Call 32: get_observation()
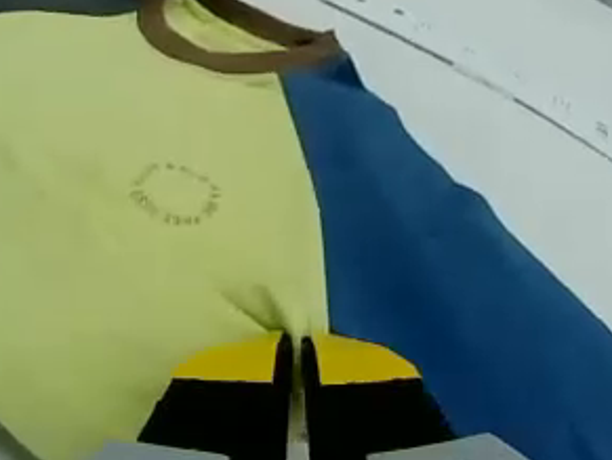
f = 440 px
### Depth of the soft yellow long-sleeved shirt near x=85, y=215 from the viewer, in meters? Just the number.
0.148

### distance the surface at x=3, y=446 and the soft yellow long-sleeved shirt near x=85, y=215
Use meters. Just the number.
0.089

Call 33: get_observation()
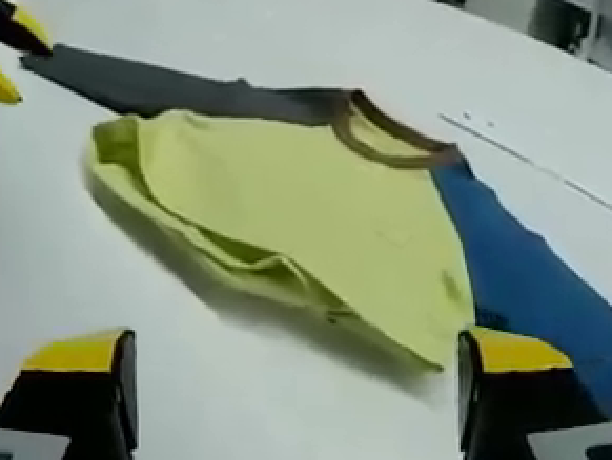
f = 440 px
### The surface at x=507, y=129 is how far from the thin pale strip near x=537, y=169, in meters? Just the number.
0.085

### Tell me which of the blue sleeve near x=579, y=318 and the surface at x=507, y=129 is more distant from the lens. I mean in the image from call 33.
surface at x=507, y=129

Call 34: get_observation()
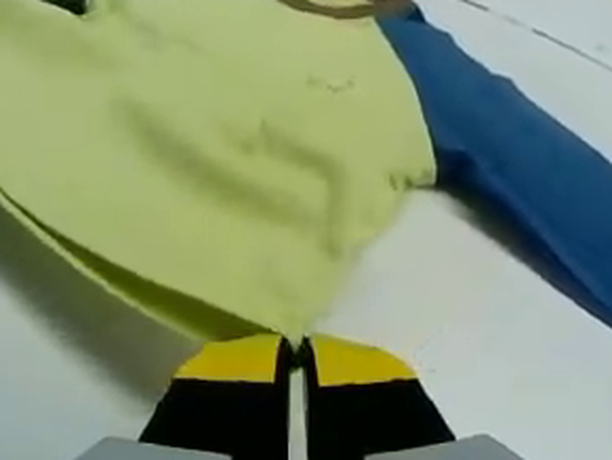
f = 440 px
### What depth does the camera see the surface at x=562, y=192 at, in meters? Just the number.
0.228

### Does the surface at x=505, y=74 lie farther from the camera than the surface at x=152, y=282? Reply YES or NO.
YES.

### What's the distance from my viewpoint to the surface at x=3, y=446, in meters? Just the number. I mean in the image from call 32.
0.103

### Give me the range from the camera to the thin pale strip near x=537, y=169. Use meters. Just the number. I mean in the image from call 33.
0.451

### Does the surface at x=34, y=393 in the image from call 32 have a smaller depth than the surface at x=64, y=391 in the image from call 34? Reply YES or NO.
YES.

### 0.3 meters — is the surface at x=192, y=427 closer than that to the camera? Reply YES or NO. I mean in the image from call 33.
YES.

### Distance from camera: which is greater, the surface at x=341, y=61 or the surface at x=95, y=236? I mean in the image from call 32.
surface at x=341, y=61

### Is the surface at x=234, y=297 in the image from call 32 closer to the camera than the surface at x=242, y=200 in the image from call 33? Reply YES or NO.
YES.

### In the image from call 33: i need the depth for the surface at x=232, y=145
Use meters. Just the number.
0.409

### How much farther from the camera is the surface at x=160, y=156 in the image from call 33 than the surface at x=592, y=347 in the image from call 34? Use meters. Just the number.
0.162

